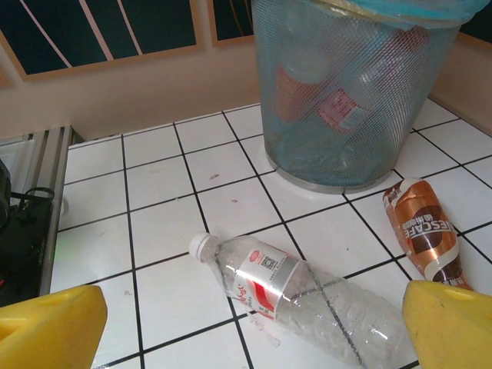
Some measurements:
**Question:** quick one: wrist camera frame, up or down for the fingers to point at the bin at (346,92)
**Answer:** Needs to go up.

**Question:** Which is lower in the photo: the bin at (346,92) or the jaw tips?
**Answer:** The jaw tips are lower in the photo.

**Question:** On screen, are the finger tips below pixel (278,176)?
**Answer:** Yes.

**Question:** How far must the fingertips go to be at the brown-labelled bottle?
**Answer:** Looks like 299 millimeters.

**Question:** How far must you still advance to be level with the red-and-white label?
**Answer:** The red-and-white label: 147 millimeters.

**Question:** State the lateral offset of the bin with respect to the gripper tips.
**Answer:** Approximately 102 millimeters right.

